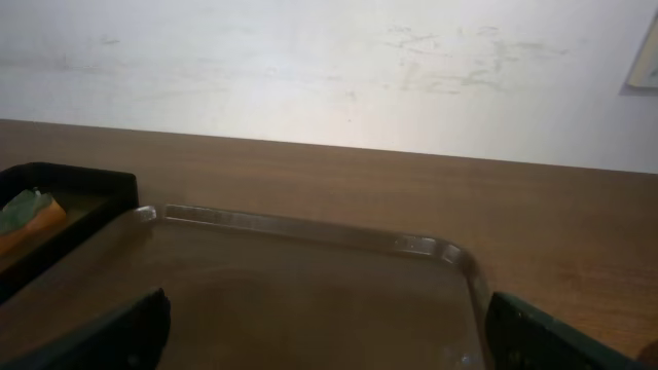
- How far is the spot at pixel x=283, y=144 from the spot at pixel x=587, y=93? [centimeters]
- about 50.7 cm
- Is the spot at pixel x=587, y=93 more distant from the camera than 80 cm? True or false?
- false
- Please report the distance between the lens and the spot at pixel x=174, y=45. [centimeters]
- about 59.5 cm
- Estimate depth: the spot at pixel x=131, y=226. [centimeters]
- about 39.1 cm
